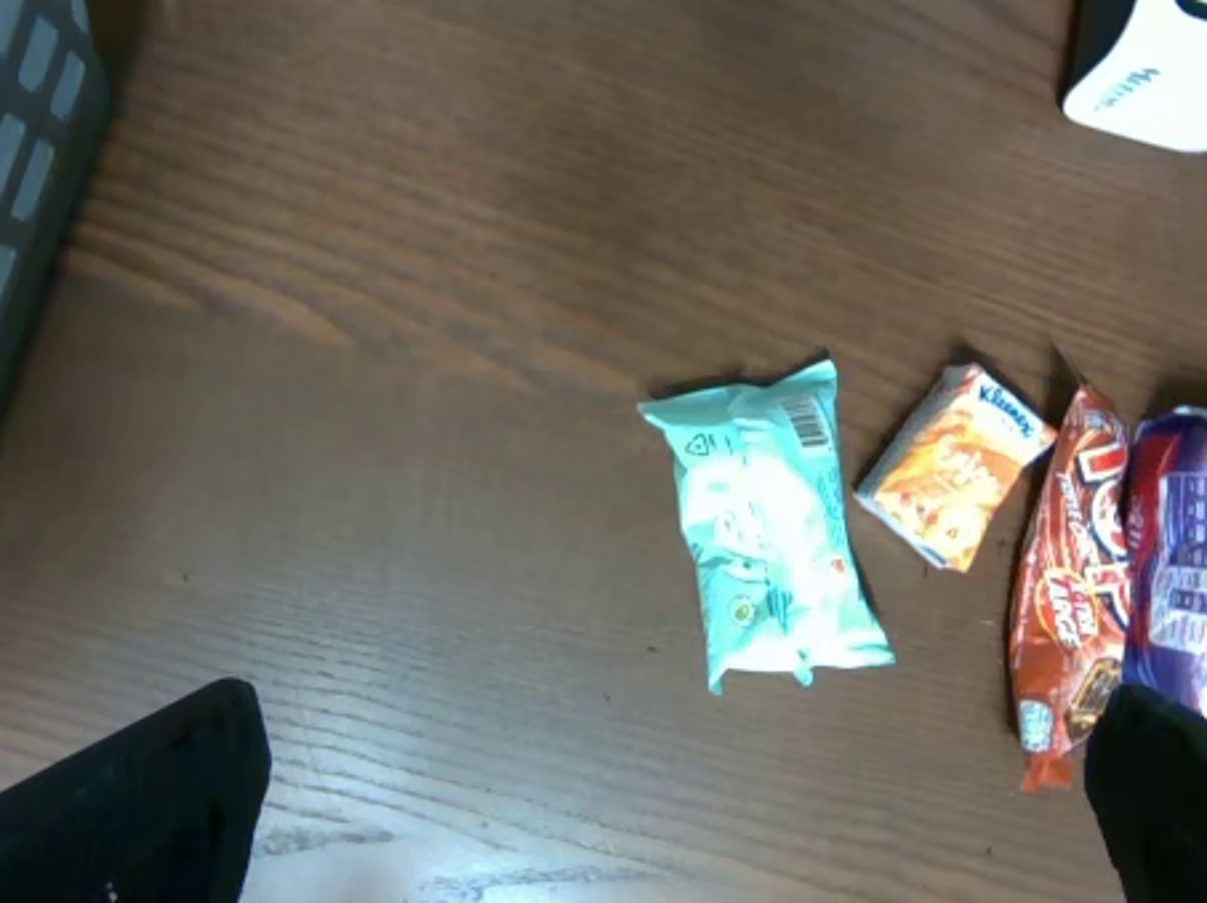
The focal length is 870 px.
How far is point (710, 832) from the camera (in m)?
0.359
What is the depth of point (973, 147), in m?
0.396
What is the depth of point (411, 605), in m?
0.343
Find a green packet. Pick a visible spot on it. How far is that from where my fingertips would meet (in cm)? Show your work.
Where the fingertips would meet: at (665, 731), depth ≈ 9.5 cm
Green packet: at (752, 435), depth ≈ 34.0 cm
Ahead = object depth - fingertip depth = 34.0 - 9.5 = 24.5 cm
Right of the fingertips ≈ 3.2 cm
Down from the fingertips ≈ -3.0 cm
Total distance = √(ahead² + right² + down²) = √(24.5² + 3.2² + (-3.0)²) = 24.9 cm
